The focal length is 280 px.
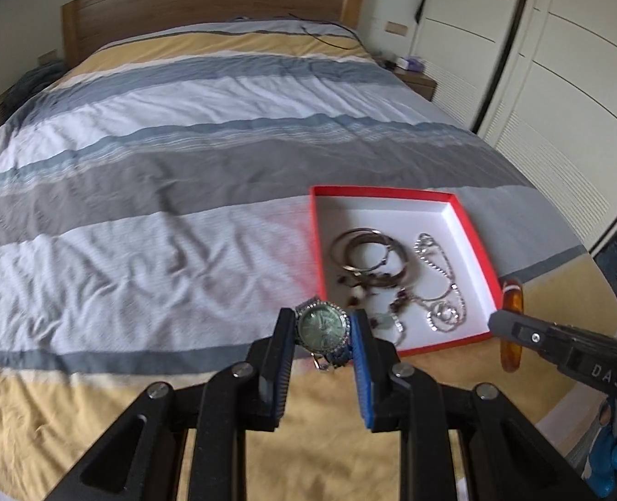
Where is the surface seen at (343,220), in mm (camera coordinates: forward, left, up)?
(348, -43, 38)

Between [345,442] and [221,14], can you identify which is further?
[221,14]

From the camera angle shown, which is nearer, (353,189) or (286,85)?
(353,189)

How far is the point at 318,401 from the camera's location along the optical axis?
0.713 feet

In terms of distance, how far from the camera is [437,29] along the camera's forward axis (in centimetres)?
124.9

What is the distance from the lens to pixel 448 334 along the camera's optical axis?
26.9cm

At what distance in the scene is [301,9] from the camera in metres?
1.186

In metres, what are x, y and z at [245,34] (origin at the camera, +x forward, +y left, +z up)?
(0.993, 0.306, 0.986)

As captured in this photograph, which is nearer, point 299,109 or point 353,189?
point 353,189

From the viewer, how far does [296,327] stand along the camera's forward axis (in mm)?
113

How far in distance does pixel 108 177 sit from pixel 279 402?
45.1 centimetres

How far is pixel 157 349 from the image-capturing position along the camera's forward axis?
223 mm

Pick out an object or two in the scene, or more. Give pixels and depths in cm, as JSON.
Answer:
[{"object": "bed", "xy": [153, 191], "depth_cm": 34.4}, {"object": "green-faced watch", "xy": [323, 330], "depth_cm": 11.4}]

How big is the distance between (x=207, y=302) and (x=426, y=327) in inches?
8.95

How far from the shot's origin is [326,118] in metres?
0.538

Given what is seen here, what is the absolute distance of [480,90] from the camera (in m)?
1.131

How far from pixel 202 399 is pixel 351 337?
64mm

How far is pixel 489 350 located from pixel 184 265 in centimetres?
35.3
